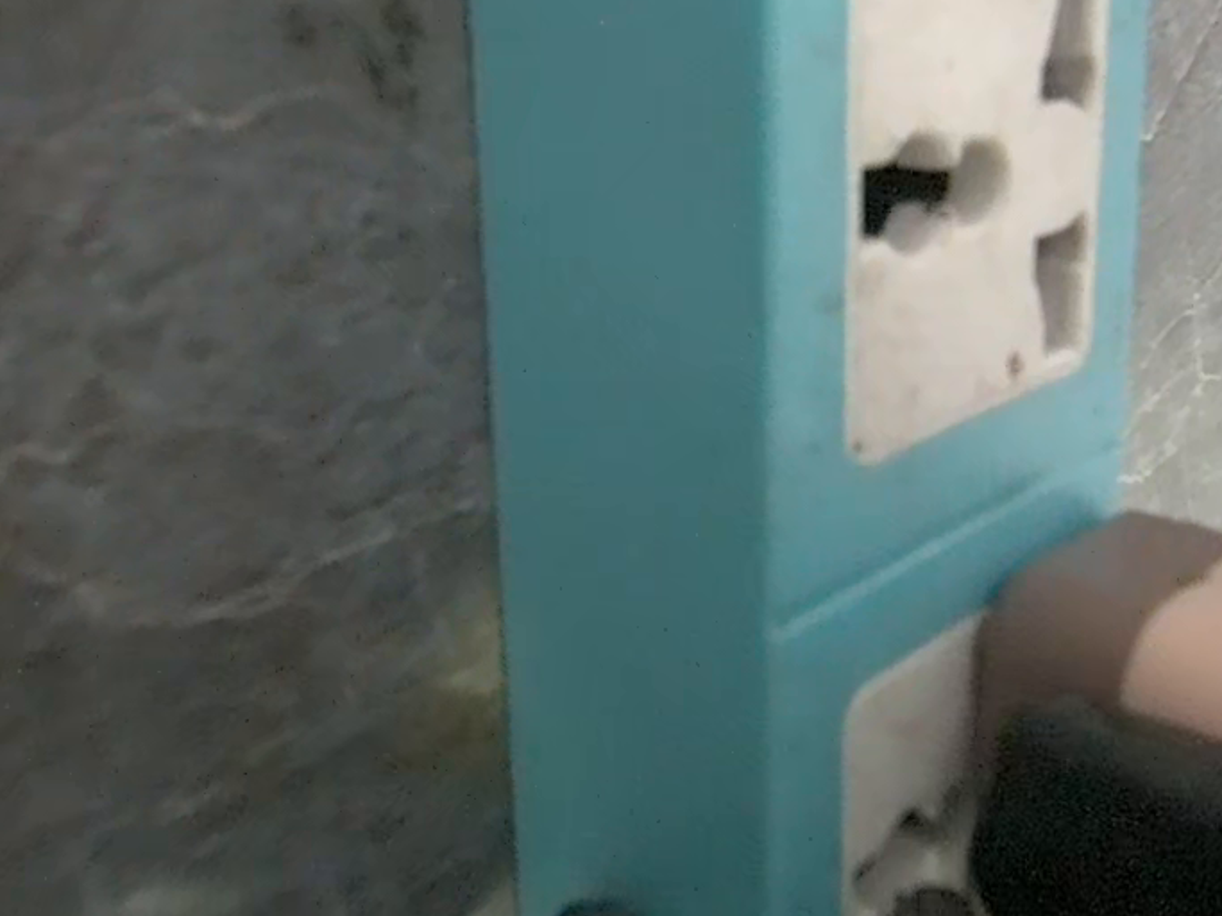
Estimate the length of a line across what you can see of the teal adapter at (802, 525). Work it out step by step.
Physical size ≈ 5.2 cm
Edge pixels: (501, 534), (1100, 517)
Size in pixels = √((1100 - 501)² + (534 - 517)²) = 599 px
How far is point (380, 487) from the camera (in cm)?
9.2
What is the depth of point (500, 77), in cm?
9.0
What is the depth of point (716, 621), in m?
0.082
